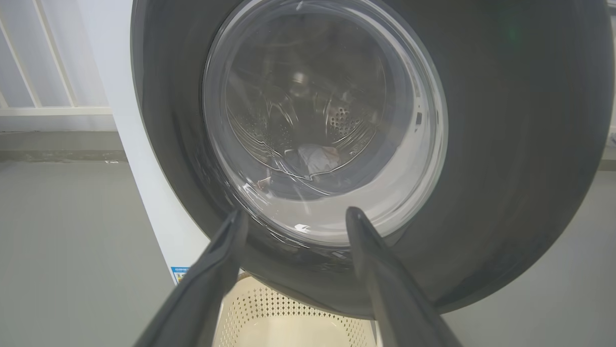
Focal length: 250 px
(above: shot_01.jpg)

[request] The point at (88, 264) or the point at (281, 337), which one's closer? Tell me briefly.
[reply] The point at (281, 337), I think.
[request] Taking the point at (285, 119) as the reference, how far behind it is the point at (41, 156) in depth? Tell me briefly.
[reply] By about 567 mm.
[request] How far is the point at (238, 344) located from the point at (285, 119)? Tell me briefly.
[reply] approx 450 mm
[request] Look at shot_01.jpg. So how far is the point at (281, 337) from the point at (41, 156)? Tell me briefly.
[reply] 1233 mm
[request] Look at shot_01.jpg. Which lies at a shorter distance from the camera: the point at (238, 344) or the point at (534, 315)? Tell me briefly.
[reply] The point at (238, 344), by the look of it.
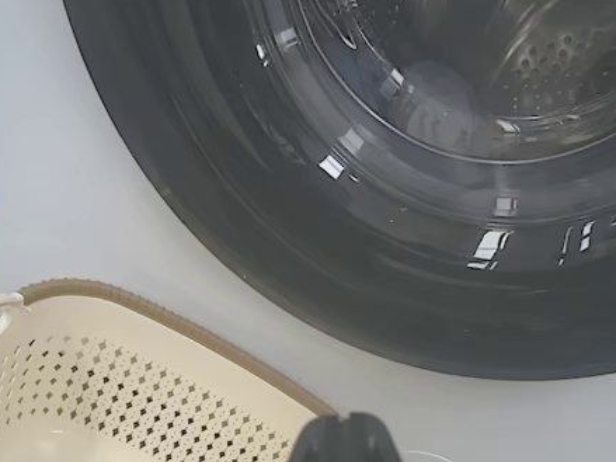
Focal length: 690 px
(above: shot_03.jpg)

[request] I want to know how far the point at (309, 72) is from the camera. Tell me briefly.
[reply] Estimated at 421 mm.
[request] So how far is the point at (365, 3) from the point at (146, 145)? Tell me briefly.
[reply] Straight line: 151 mm.
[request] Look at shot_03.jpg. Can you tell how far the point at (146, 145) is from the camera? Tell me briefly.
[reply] About 411 mm.
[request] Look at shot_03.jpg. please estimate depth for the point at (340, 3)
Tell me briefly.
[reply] Estimated at 416 mm.
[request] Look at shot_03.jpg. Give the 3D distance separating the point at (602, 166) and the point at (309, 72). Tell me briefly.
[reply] Approximately 182 mm.
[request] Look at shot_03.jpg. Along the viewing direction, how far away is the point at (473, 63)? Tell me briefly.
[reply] The point at (473, 63) sits about 415 mm away.
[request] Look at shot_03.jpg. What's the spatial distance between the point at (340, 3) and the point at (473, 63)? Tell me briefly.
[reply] That's roughly 86 mm.
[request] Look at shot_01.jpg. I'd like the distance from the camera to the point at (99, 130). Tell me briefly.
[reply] It's about 1086 mm away.
